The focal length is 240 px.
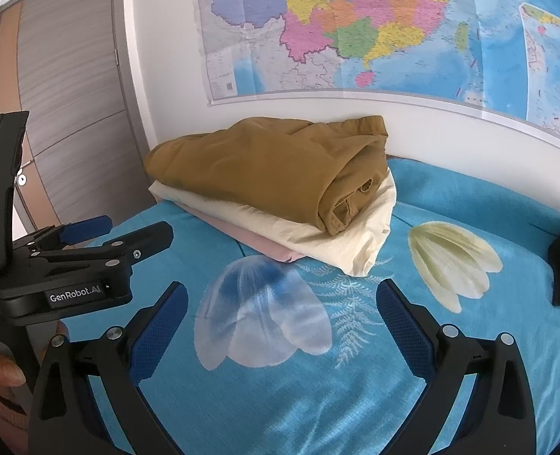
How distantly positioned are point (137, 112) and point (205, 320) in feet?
4.322

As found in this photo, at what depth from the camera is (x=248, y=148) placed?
0.249 meters

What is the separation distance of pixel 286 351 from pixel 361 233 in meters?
0.126

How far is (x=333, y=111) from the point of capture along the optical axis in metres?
0.393

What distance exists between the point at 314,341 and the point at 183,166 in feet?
0.920

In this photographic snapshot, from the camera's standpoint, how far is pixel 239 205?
10.19 inches

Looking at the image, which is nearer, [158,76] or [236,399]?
[236,399]

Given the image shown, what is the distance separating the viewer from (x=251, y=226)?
25.0 centimetres

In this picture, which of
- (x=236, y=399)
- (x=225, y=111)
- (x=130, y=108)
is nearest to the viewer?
(x=236, y=399)

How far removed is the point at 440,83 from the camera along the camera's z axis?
0.760ft

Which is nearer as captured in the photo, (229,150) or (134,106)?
(229,150)

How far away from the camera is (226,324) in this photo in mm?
197

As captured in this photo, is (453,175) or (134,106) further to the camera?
(134,106)

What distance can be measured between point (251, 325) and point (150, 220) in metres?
0.297

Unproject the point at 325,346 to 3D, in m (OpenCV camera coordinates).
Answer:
(0.036, 0.096, 0.170)

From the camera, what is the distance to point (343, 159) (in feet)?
0.710

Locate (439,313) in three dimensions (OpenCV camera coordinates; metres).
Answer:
(0.146, 0.080, 0.167)

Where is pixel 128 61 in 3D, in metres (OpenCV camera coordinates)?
(-0.834, -0.897, 0.834)

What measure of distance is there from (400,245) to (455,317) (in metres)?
0.111

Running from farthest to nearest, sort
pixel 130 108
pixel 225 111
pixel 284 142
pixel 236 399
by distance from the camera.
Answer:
pixel 130 108, pixel 225 111, pixel 284 142, pixel 236 399

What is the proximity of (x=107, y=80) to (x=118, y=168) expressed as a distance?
52.4 centimetres

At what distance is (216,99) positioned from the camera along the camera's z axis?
605 mm

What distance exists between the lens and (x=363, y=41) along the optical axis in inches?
10.66
